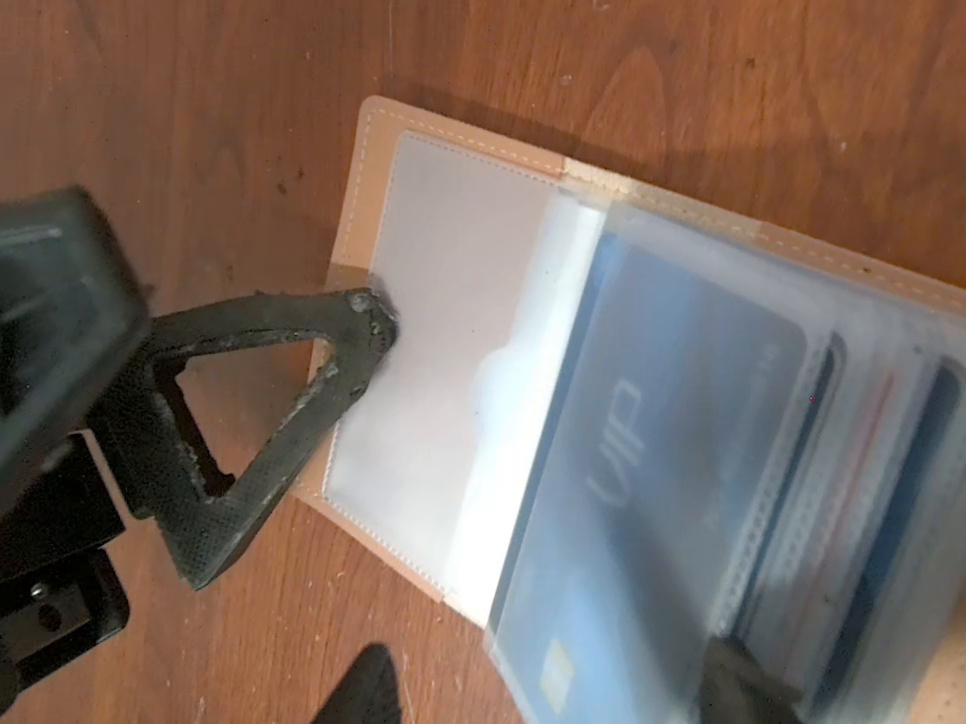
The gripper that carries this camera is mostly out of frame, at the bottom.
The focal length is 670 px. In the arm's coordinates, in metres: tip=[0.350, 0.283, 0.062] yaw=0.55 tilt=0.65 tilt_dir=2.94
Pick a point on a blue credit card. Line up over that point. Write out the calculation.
Blue credit card: pixel (673, 408)
Spot straight below the gripper: (620, 619)
Offset right in the image ≈ 0.006 m
Offset up in the image ≈ 0.034 m
Image right, in the arm's axes = (cos(yaw), sin(yaw)) = (cos(0.55), sin(0.55)) = (0.853, 0.523)
Image up, in the arm's axes = (-sin(yaw), cos(yaw)) = (-0.523, 0.853)
Move = offset right × image right + offset up × image up = 0.006 × (0.853, 0.523) + 0.034 × (-0.523, 0.853) = (-0.013, 0.032) m
New position = tip + move = (0.350, 0.283) + (-0.013, 0.032) = (0.337, 0.315) m
Length of the move = √((-0.013)² + 0.032²) = 0.035 m
Lined up to begin with (within 0.02 m)? 0.035 ≥ 0.02, so no
